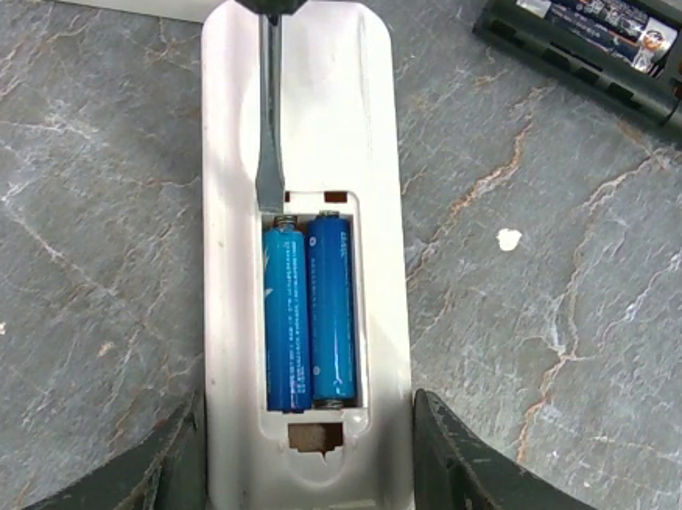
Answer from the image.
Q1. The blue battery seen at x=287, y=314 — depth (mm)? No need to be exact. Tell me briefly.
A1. Looks like 143mm.

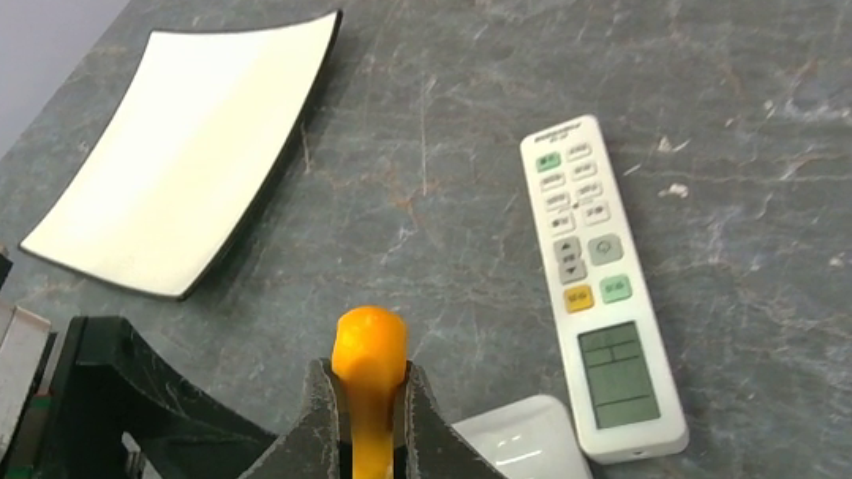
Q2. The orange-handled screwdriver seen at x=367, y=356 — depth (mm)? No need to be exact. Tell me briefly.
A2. Looks like 126mm.

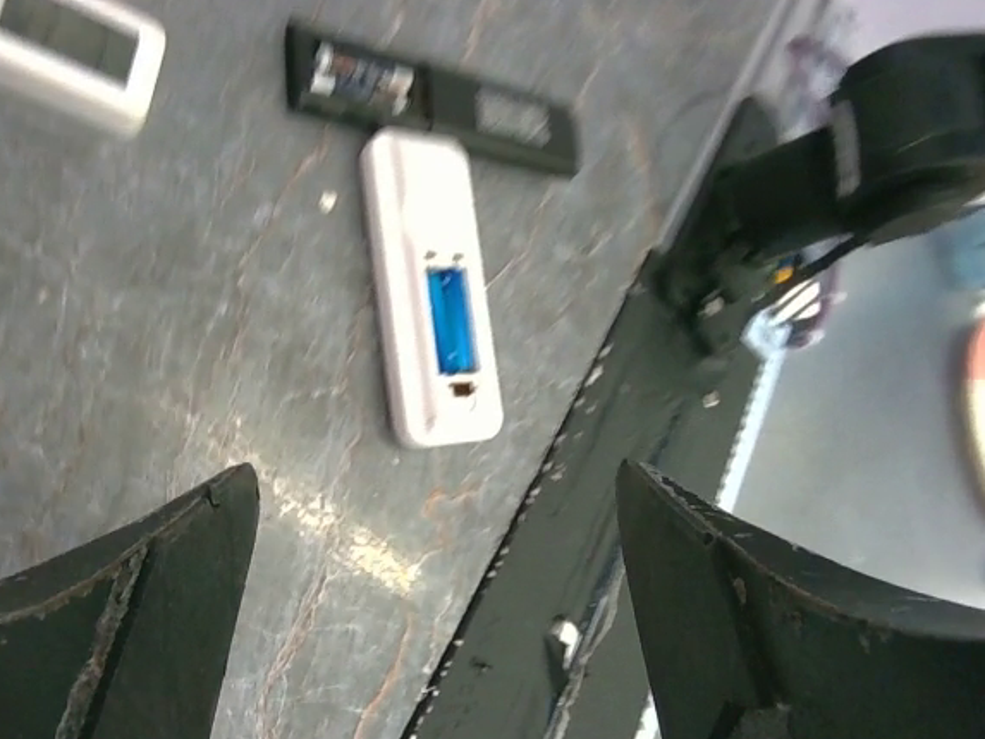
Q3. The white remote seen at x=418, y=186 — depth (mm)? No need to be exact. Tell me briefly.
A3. Looks like 279mm.

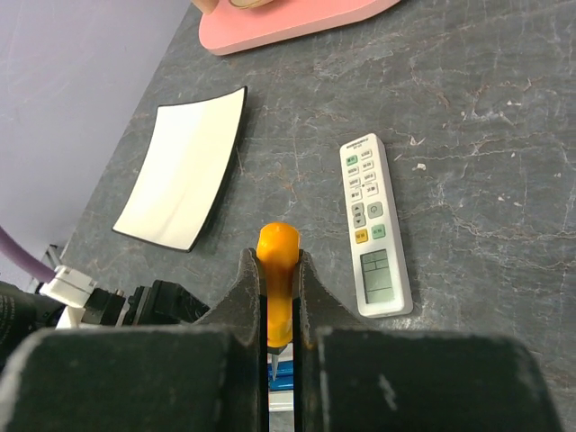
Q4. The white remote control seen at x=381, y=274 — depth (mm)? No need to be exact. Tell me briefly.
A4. Looks like 254mm.

